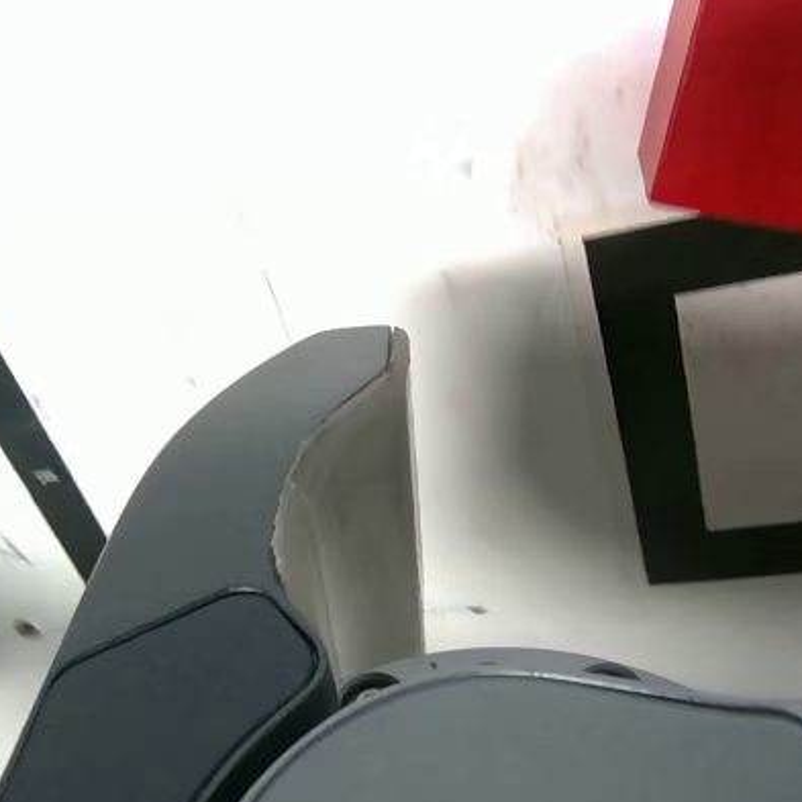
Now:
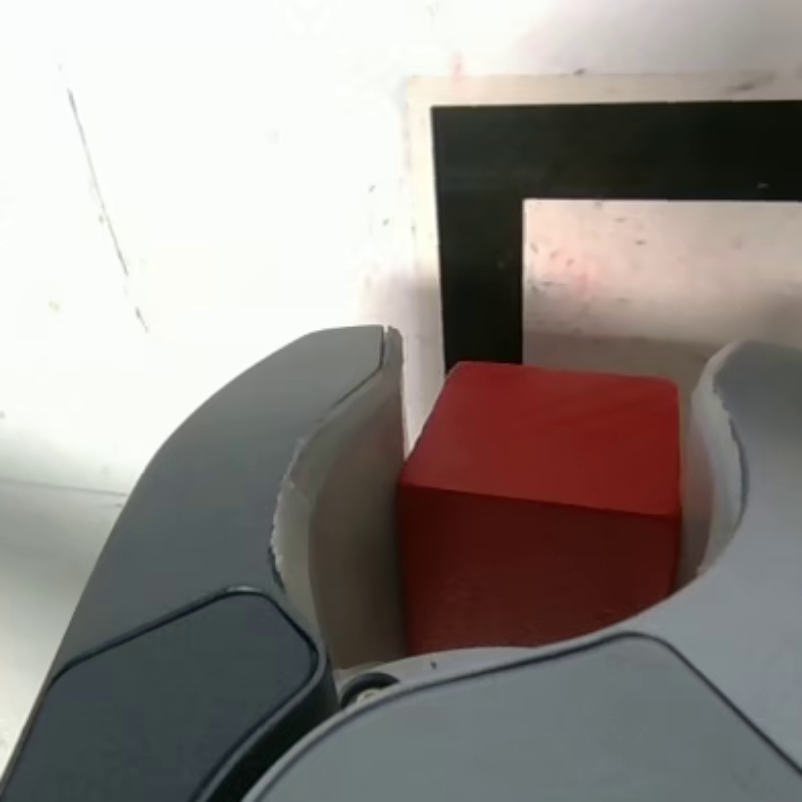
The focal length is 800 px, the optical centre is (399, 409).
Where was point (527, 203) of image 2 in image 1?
[678, 296]
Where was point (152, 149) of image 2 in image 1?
[345, 317]
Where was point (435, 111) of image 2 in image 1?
[587, 241]
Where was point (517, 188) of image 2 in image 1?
[668, 286]
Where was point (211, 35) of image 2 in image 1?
[390, 219]
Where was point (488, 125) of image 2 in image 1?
[636, 243]
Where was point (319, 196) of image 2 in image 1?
[495, 327]
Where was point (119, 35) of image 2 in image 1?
[312, 234]
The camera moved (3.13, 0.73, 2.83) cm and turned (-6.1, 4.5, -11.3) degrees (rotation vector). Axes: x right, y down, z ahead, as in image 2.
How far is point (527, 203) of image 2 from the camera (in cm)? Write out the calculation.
Match in image 1: (678, 296)
Lens distortion: small
Corrected for the turn = (678, 296) rotated by (6.1, -4.5, 11.3) degrees = (638, 263)
Parallax in x = 638 - 527 = 111 px
Pixels from centre = 638 - 399 = 239 px
Depth = (focal length * move right - pixels from centre * move ahead) / parallax = (800 * 3.13 - 239 * 2.83) / 111 = (2504 - 676.37) / 111 = 1827.63 / 111 = 16.5 cm
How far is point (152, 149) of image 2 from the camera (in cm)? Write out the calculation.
Match in image 1: (345, 317)
Lens distortion: small
Corrected for the turn = (345, 317) rotated by (6.1, -4.5, 11.3) degrees = (308, 213)
Parallax in x = 308 - 152 = 156 px
Pixels from centre = 308 - 399 = -91 px
Depth = (focal length * move right - pixels from centre * move ahead) / parallax = (800 * 3.13 - (-91) * 2.83) / 156 = (2504 - (-257.53)) / 156 = 2761.53 / 156 = 17.7 cm
